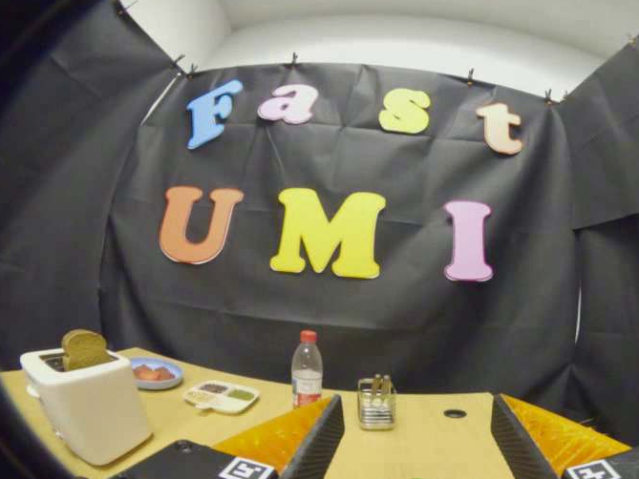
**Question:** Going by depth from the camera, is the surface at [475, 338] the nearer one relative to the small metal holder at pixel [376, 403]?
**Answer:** no

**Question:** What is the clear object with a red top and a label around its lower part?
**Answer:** A plastic bottle.

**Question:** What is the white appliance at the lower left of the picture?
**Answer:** A toaster.

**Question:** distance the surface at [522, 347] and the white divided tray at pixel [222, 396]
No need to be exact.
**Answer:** 946 millimeters

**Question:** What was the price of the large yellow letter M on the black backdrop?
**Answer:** The price of the yellow letter cannot be determined from the photo.

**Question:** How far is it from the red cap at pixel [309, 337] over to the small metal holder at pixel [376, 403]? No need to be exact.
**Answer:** 204 millimeters

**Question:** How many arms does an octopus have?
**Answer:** An octopus has eight arms.

